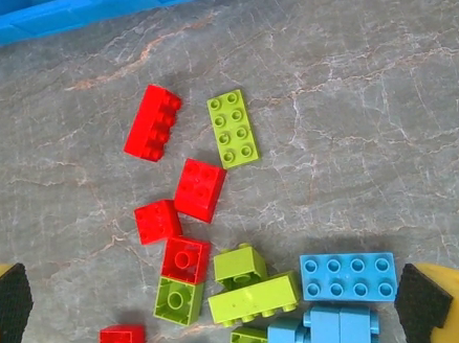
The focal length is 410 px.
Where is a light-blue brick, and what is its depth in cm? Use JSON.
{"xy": [333, 277], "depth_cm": 28.8}
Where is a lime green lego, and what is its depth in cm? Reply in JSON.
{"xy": [235, 141], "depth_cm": 34.6}
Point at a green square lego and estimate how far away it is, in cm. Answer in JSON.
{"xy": [246, 341], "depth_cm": 30.8}
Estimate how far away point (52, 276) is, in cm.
39.6
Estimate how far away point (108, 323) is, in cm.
36.5
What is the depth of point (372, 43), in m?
0.331
